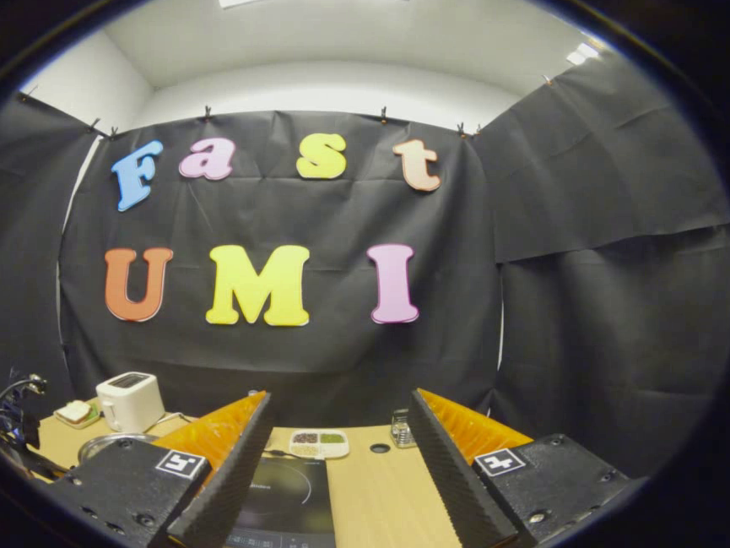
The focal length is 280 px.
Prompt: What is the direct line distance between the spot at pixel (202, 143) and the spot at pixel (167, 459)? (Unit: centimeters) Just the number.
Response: 127.4

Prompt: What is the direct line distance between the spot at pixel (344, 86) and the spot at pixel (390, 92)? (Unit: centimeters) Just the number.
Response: 26.5

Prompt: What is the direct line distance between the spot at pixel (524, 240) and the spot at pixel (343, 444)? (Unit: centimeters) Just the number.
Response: 95.5

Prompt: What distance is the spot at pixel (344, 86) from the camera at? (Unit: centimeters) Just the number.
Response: 118.8

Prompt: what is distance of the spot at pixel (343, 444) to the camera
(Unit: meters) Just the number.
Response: 0.606

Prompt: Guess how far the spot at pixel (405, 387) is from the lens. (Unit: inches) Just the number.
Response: 35.6

